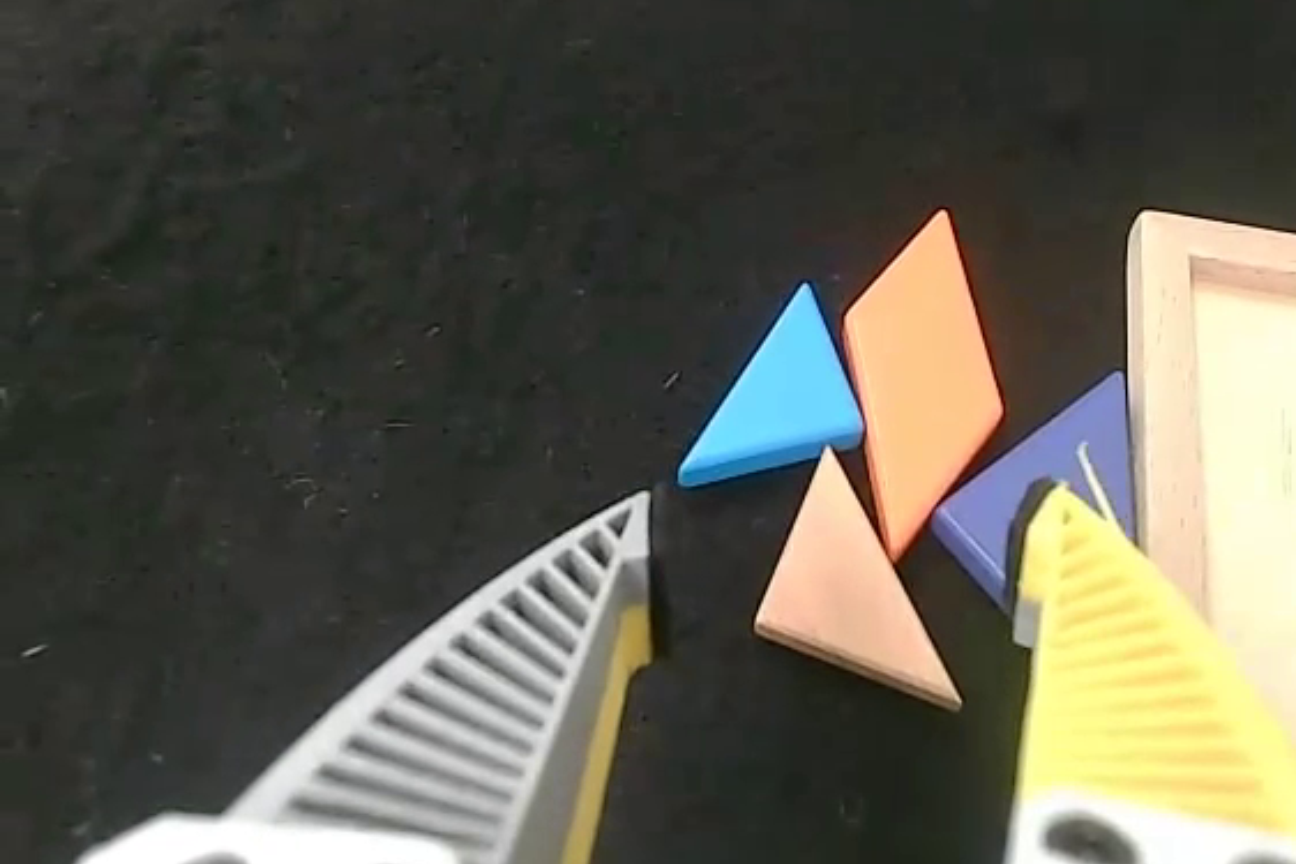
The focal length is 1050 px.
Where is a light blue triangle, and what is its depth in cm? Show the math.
Pixel: (773, 408)
Endpoints: (735, 378), (841, 448)
Span in the image = √((841 − 735)² + (448 − 378)²) = 127 px
True span ≈ 2.3 cm
Distance = focal length × true span ÷ span in the image = 1050 × 2.3 ÷ 127 = 19.0 cm
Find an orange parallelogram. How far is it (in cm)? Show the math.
Pixel: (923, 379)
Endpoints: (858, 397), (991, 371)
Span in the image = √((991 − 858)² + (397 − 371)²) = 136 px
True span ≈ 2.5 cm
Distance = focal length × true span ÷ span in the image = 1050 × 2.5 ÷ 136 = 19.3 cm
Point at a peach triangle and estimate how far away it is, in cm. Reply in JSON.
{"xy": [852, 586], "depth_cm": 17.3}
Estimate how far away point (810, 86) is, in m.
0.239
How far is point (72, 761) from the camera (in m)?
0.164
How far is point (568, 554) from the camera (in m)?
0.112
